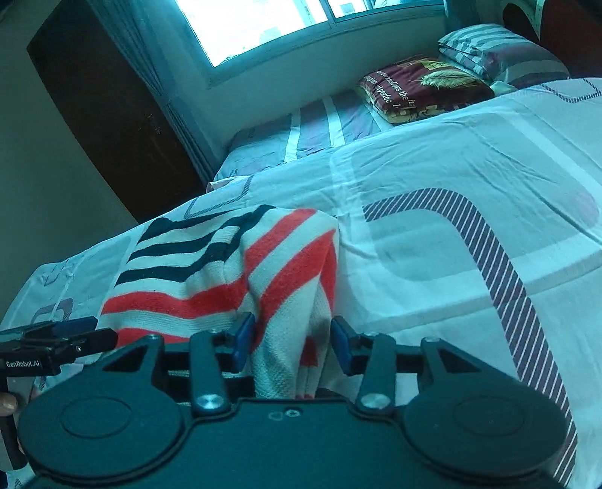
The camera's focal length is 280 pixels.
Taking depth into account, the spot at 124,208 and the spot at 179,49 are 146 centimeters apart.
The depth at the spot at 179,49 is 128 centimeters.
Relative to the camera, the spot at 85,107 sits at a depth of 144 centimeters.
Between the spot at 326,146 and the spot at 108,220, the one lying at greater depth is the spot at 108,220.
The distance from the spot at 108,220 to the spot at 165,204 is 54 centimeters.
Seen from the camera, of the spot at 124,208 and the spot at 157,77 the further one is the spot at 124,208.
Seen from the camera, the spot at 165,204 lies at a depth of 208 centimeters.
